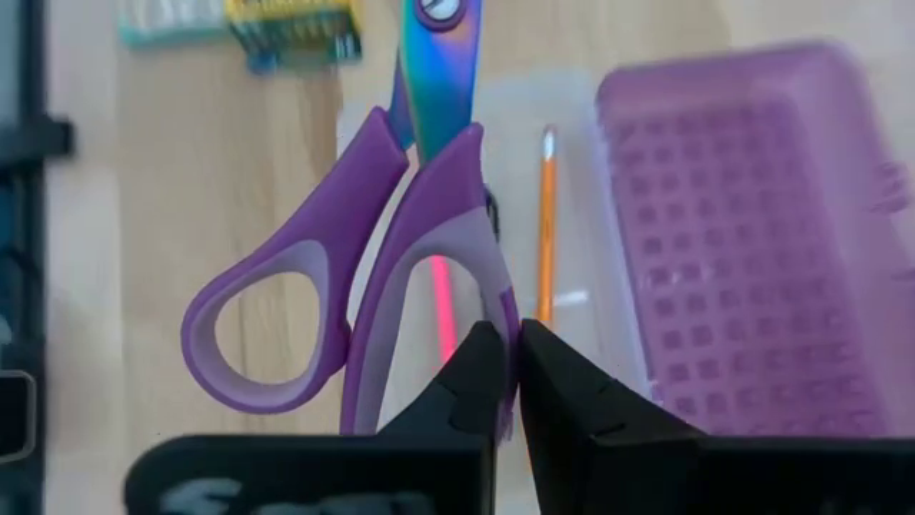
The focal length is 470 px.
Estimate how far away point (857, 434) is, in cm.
22.9
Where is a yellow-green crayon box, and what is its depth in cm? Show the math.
Location: (293, 33)
Opposite edges: (236, 34), (359, 34)
Size in pixels = 359 - 236 = 123 px
Physical size: about 7.0 cm
Distance = focal length * physical size / size in pixels = 470 * 7.0 / 123 = 26.7 cm
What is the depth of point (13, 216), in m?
0.273
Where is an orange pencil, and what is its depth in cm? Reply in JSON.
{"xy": [548, 159], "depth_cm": 26.0}
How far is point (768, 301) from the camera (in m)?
0.244
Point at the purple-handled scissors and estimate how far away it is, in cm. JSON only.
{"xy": [439, 222], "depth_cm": 9.7}
